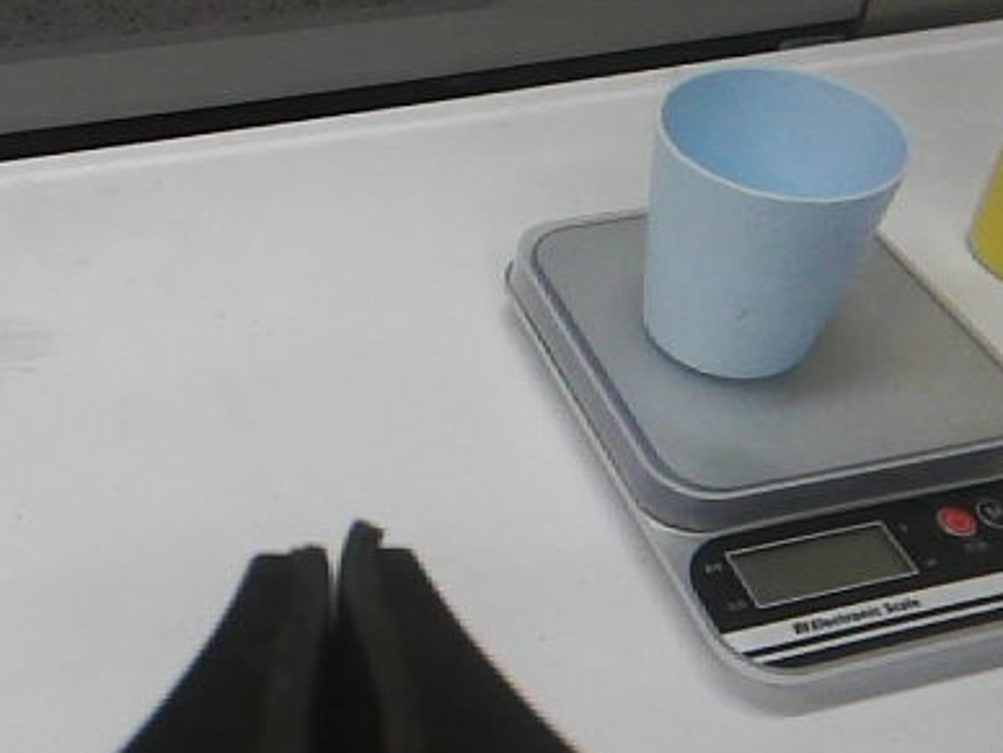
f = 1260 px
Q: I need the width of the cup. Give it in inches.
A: Approximately 2.6 inches
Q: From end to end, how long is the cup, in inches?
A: Approximately 3.9 inches
